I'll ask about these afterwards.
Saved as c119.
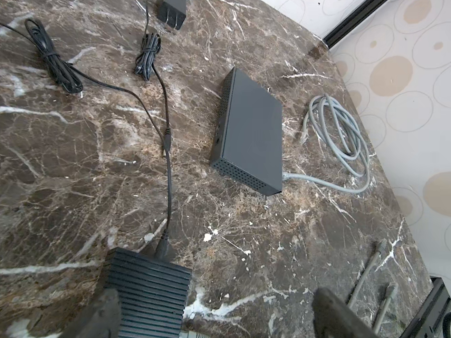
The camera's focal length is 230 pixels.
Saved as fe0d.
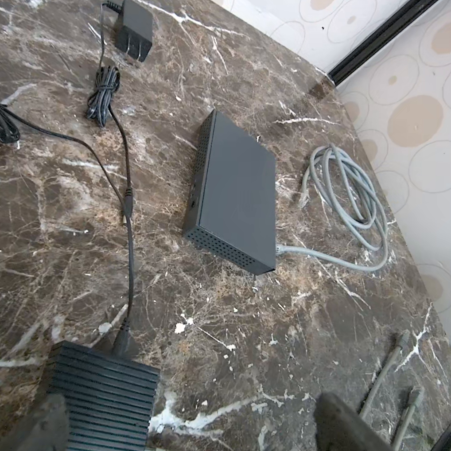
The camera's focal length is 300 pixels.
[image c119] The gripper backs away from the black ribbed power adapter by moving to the right.
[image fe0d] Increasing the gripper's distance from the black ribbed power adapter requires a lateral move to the right.
